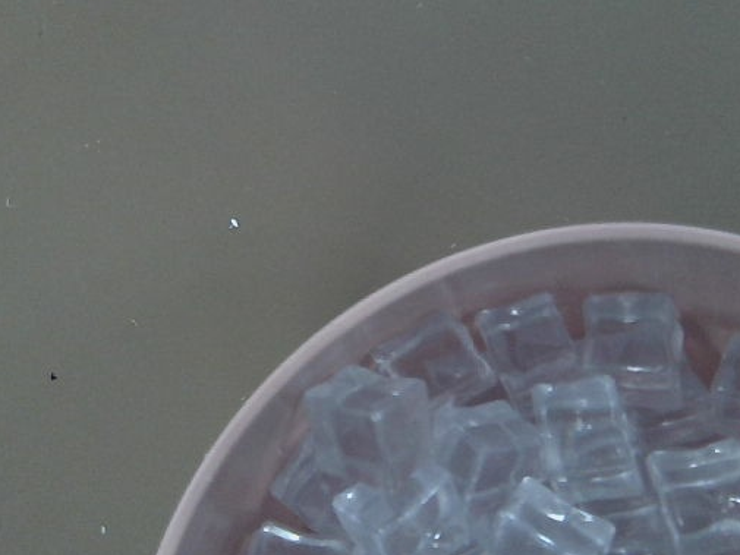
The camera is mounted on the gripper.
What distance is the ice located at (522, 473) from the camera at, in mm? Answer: approx. 169 mm
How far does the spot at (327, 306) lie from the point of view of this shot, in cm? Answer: approx. 23.5 cm
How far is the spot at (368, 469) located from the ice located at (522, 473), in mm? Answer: approx. 38 mm
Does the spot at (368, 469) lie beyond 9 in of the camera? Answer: no
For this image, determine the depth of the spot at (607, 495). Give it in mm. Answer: approx. 169 mm
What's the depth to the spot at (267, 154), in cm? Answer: approx. 24.0 cm
